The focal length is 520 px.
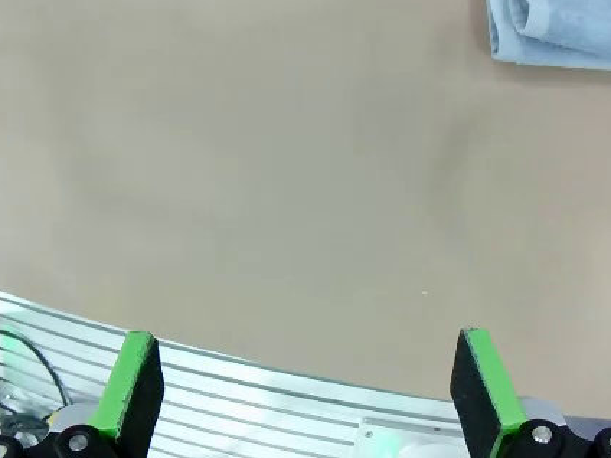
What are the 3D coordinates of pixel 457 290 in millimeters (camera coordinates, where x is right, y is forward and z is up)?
(141, 468, -57)

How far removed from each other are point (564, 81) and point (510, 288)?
7.73 inches

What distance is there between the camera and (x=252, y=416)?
0.68 m

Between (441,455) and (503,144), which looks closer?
(503,144)

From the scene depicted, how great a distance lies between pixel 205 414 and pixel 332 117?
458mm

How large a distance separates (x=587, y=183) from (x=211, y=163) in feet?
1.15

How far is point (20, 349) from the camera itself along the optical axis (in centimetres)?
72.7

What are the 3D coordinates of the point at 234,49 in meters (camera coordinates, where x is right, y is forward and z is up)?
(-0.065, 0.461, 0.166)

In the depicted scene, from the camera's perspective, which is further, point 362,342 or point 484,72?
point 362,342

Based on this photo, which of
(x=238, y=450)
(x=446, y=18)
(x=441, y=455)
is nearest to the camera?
(x=446, y=18)

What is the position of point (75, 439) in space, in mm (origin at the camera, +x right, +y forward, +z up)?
(-47, 94, -44)

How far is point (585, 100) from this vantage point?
41.8cm

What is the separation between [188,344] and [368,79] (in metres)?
0.32

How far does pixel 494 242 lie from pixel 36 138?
1.574ft

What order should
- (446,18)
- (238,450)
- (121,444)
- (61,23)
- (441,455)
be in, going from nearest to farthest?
1. (121,444)
2. (446,18)
3. (61,23)
4. (441,455)
5. (238,450)

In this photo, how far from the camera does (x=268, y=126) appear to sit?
46.9cm

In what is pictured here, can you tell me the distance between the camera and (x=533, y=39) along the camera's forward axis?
0.39 m

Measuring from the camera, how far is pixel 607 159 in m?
0.42

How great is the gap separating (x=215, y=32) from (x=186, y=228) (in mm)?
190

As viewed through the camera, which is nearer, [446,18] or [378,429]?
[446,18]

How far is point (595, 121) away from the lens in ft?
1.38

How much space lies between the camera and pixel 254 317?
0.50 m

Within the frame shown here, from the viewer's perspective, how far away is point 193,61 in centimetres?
46.9
